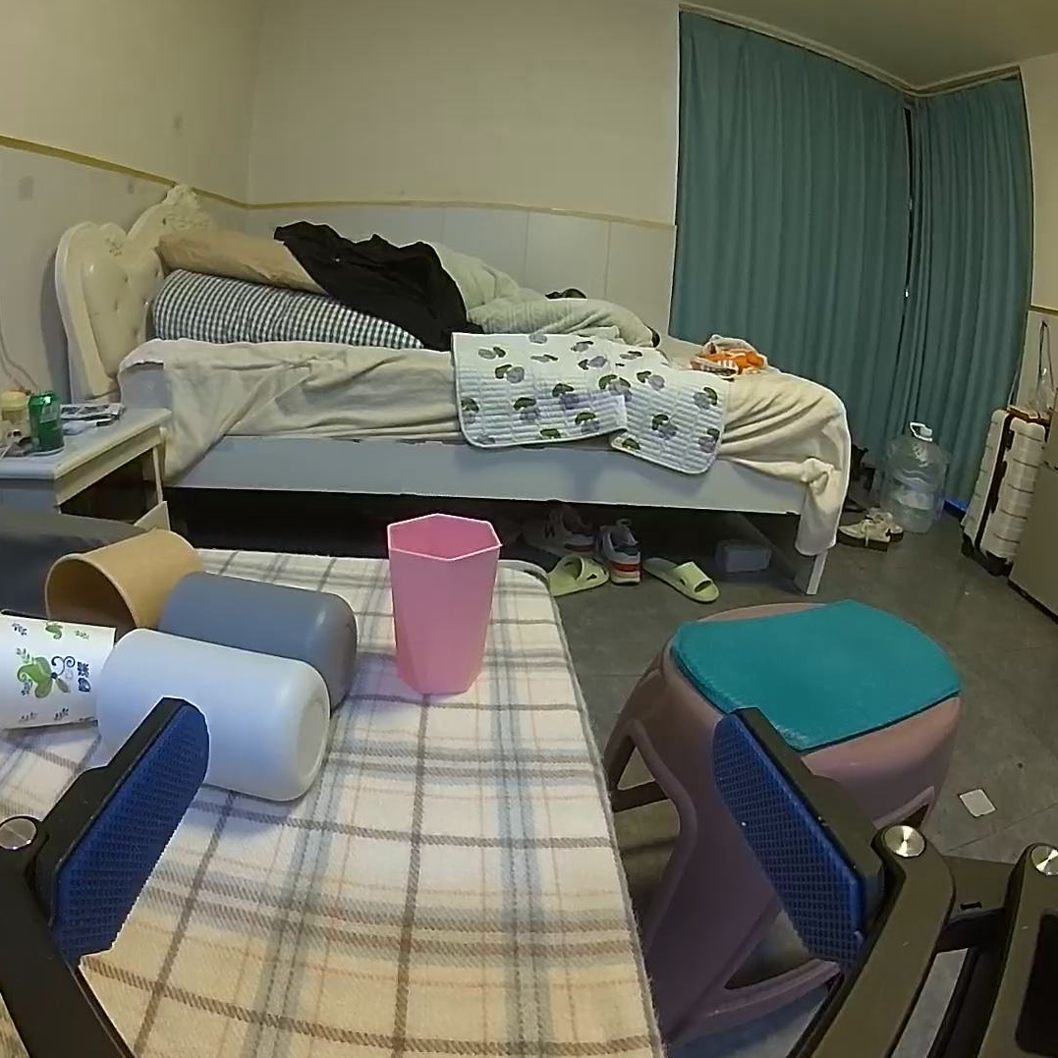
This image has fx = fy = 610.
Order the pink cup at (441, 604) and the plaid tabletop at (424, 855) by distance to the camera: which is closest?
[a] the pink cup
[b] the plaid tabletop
b
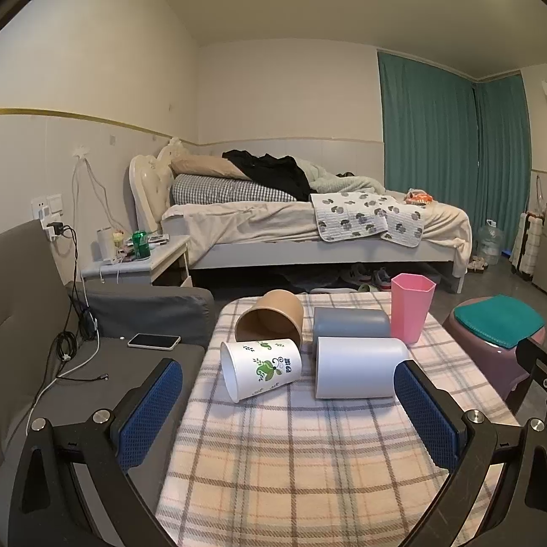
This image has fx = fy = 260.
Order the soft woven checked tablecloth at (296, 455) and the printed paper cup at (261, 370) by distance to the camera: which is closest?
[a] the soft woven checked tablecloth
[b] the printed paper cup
a
